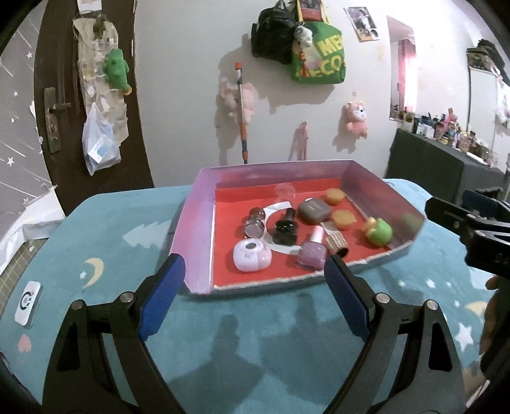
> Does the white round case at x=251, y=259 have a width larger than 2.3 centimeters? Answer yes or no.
Yes
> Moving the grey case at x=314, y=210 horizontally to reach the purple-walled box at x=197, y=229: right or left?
left
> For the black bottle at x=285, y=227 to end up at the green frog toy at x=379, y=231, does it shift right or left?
right
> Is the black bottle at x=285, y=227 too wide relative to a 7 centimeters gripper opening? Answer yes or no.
No
